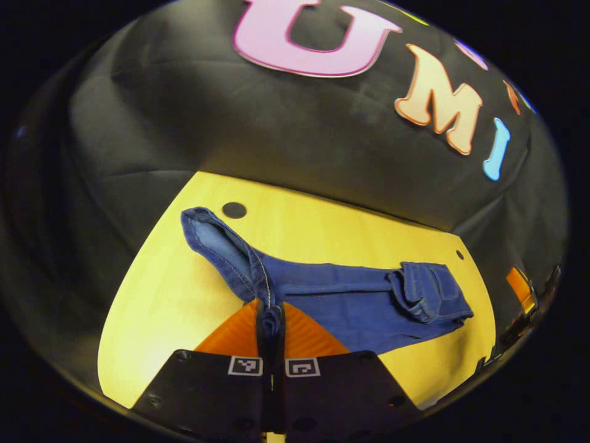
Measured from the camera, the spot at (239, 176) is 50.3 centimetres away.
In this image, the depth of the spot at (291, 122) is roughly 37.4 centimetres.
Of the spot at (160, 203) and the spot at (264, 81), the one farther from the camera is the spot at (160, 203).
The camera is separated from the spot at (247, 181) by 53.7 centimetres.
